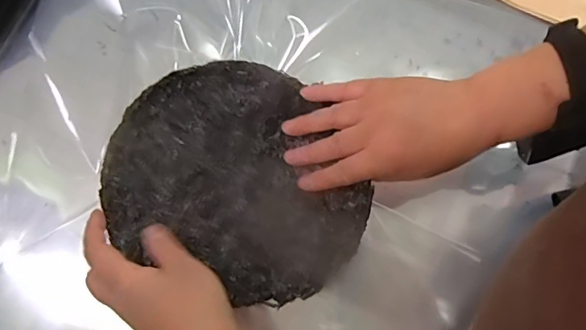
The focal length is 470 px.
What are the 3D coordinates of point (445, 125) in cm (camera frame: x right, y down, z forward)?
(10.9, -2.8, 33.4)

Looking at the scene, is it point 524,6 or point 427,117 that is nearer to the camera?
point 427,117

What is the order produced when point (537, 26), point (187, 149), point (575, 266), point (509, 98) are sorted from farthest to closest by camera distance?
point (537, 26), point (187, 149), point (509, 98), point (575, 266)

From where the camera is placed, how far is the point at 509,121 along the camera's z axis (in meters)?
0.330

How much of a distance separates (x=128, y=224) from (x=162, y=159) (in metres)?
0.058

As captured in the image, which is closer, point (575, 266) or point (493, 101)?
point (575, 266)

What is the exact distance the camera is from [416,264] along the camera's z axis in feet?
1.400

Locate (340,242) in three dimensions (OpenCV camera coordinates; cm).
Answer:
(3.5, 5.8, 35.1)

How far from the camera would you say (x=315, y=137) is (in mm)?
385

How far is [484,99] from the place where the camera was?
334 millimetres

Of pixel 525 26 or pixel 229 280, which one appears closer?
pixel 229 280

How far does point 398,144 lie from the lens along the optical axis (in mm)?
336

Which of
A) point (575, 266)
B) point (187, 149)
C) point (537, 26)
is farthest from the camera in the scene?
point (537, 26)

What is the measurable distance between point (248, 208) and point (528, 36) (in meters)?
0.345

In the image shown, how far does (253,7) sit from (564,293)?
1.345ft

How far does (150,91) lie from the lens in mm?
392

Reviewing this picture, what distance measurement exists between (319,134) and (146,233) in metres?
0.156

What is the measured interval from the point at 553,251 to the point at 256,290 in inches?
7.93

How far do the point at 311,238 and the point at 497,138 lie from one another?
0.153 m

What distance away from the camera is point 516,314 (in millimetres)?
256

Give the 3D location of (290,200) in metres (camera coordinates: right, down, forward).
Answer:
(-0.002, 0.028, 0.371)

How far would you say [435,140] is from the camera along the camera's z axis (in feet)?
1.096

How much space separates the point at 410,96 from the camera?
344 millimetres
